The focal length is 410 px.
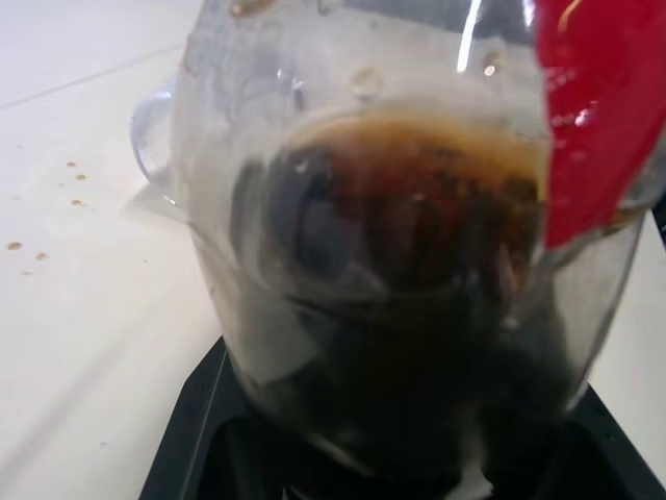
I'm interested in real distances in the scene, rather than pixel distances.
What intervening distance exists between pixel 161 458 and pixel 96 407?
0.079 meters

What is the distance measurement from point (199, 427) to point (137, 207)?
151 millimetres

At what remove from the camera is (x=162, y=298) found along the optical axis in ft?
0.502

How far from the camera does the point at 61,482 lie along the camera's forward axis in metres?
0.106

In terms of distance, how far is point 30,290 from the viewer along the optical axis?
14.9 cm

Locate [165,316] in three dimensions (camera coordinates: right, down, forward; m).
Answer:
(-0.059, 0.022, 0.147)

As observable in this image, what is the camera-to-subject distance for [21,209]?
0.587 feet

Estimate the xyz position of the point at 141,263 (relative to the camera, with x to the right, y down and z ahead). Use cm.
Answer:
(-7.6, 0.3, 16.4)

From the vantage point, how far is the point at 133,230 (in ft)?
0.582

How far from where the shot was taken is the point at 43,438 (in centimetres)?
11.4

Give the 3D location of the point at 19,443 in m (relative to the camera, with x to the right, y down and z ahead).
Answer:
(-0.086, 0.052, 0.112)

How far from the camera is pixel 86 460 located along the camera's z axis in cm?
11.1

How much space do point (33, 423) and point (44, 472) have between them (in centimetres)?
1.5

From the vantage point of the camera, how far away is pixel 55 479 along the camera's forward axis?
4.21 inches

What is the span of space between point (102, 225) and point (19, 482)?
0.104 metres

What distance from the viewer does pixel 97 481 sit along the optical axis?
0.107 m
